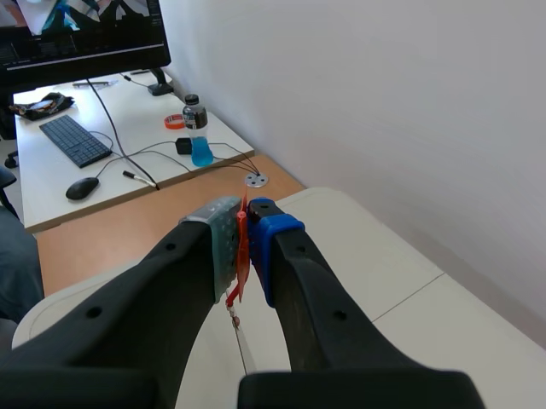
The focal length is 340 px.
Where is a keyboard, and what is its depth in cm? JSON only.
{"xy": [84, 149], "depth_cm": 112.6}
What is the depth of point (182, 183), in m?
1.01
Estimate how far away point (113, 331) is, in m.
0.06
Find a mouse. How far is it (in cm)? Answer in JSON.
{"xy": [82, 187], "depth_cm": 95.0}
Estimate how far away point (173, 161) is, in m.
1.08
